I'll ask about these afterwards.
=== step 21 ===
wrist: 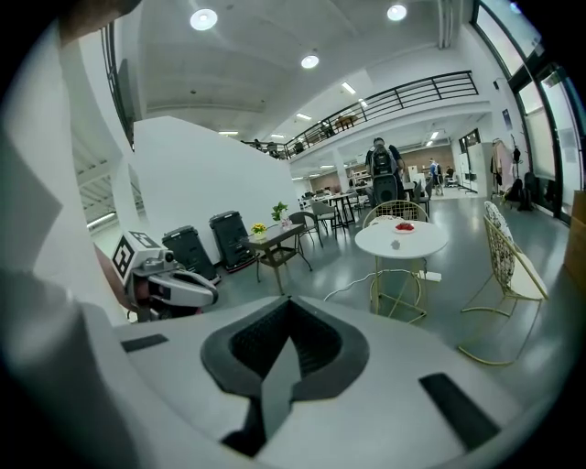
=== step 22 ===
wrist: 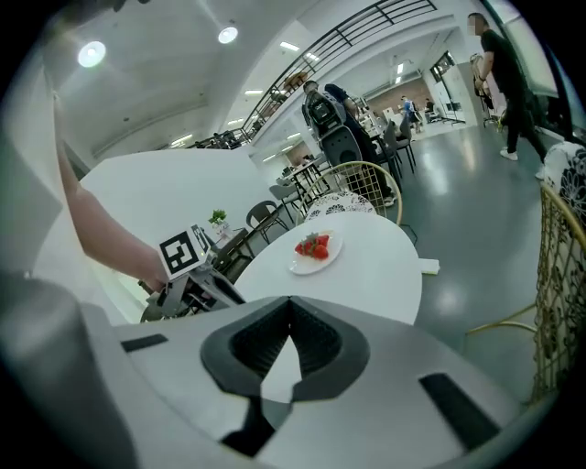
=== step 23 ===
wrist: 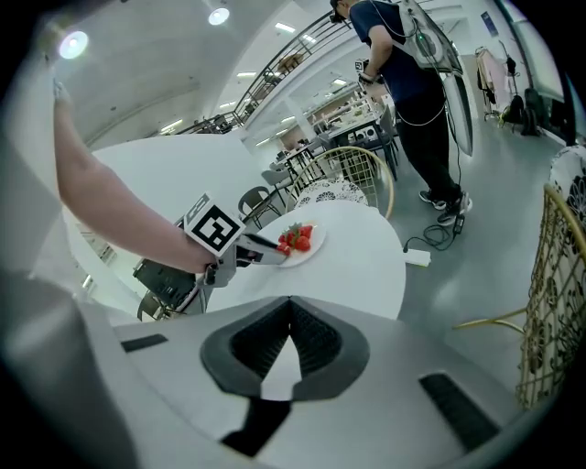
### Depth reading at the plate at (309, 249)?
About 0.9 feet.

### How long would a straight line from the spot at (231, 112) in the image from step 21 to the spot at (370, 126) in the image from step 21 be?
About 16.7 feet.

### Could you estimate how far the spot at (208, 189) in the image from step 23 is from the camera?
About 8.8 feet.

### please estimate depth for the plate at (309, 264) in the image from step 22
About 1.0 feet.

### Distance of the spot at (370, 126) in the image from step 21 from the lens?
About 11.1 feet.

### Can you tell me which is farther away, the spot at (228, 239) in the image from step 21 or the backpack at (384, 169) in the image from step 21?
The spot at (228, 239) in the image from step 21.

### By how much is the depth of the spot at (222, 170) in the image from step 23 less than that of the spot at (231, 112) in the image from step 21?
3.9 feet.

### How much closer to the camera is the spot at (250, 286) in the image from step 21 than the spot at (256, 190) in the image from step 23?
1.3 feet.

